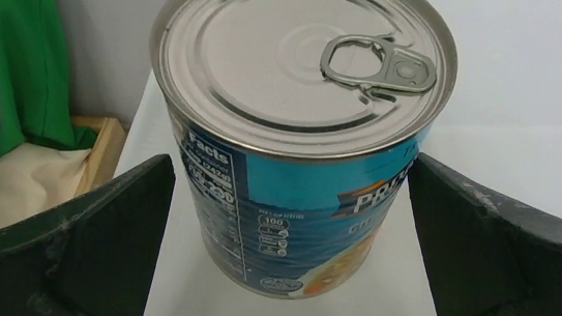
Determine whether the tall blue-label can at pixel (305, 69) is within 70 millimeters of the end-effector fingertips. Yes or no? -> yes
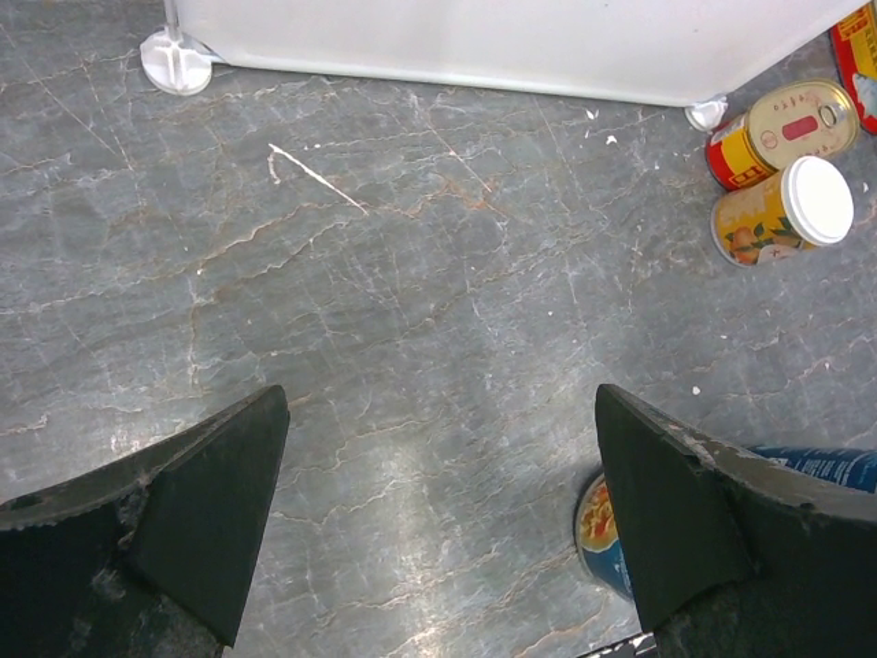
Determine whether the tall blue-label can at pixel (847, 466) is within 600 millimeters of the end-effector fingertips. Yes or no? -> yes
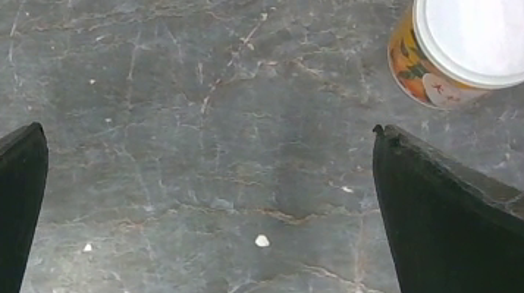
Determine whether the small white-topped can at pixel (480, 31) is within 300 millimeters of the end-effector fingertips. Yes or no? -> yes
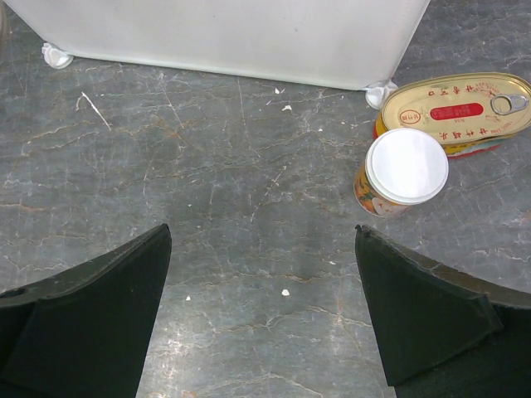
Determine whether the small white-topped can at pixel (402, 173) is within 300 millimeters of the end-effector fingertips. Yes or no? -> yes
